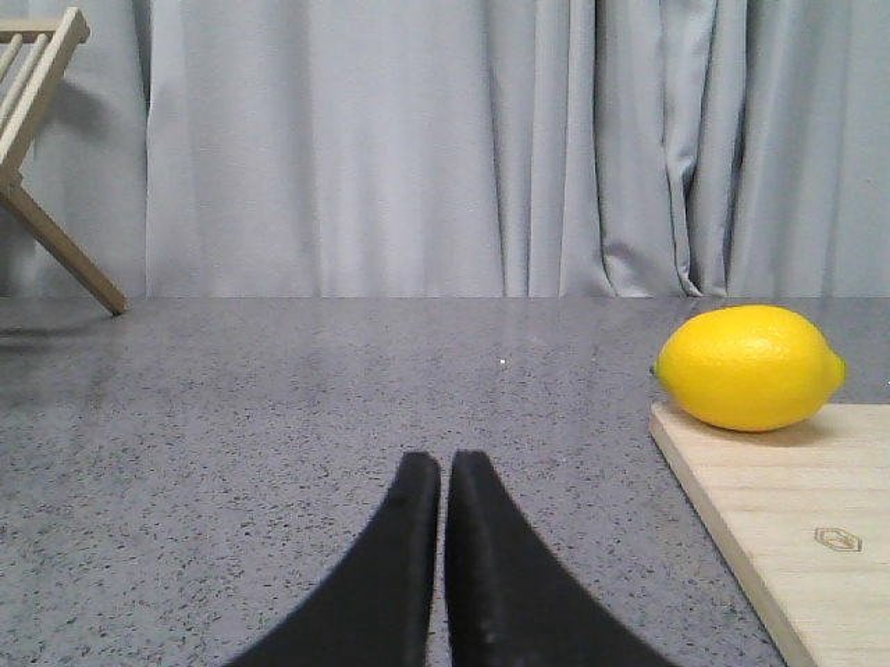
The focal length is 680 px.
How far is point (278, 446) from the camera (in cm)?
39.4
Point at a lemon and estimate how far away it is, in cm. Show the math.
Position in the image: (753, 367)
Opposite edges: (698, 418), (802, 315)
Span in the image = √((802 - 698)² + (418 - 315)²) = 146 px
Physical span ≈ 7.3 cm
Distance from the camera = focal length · physical span / span in the image = 680 · 7.3 / 146 = 34.0 cm
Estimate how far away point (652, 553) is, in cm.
29.4
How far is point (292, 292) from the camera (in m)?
0.722
